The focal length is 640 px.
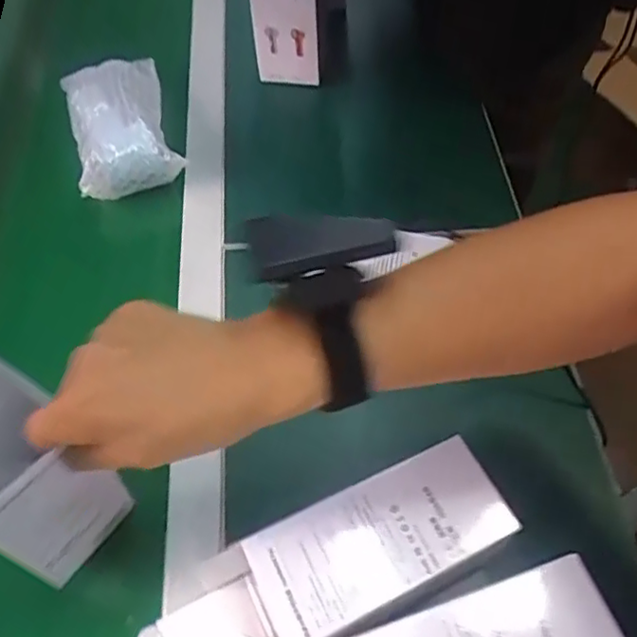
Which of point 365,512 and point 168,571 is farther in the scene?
point 168,571

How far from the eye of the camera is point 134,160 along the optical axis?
0.59 metres

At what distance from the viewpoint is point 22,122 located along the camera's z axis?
32.75 inches

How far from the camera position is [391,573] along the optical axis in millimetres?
386

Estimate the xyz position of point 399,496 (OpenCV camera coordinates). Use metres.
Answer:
(0.052, 0.114, 0.410)

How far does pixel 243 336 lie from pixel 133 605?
25.7 centimetres

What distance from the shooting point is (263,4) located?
61.8cm

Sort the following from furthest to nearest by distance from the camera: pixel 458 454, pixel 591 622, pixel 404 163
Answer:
pixel 404 163, pixel 458 454, pixel 591 622

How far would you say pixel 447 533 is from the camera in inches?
15.73

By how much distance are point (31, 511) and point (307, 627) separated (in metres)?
0.19

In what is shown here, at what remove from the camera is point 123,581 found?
449 mm

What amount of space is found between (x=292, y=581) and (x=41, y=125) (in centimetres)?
70.1

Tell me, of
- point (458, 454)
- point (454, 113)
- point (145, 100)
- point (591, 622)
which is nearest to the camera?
point (591, 622)

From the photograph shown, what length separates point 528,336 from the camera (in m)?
0.30

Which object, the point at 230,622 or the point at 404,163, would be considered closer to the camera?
the point at 230,622

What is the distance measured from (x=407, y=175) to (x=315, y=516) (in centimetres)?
59.3

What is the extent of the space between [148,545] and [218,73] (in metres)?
0.52

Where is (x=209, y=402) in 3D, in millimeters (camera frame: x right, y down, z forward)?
(-49, 38, 286)

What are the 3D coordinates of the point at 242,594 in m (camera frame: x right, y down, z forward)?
(-0.052, 0.189, 0.436)

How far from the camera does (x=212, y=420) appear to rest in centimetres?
28.9

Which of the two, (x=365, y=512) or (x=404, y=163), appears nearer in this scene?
(x=365, y=512)

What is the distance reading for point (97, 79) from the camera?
2.124ft

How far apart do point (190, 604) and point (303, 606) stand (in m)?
0.10
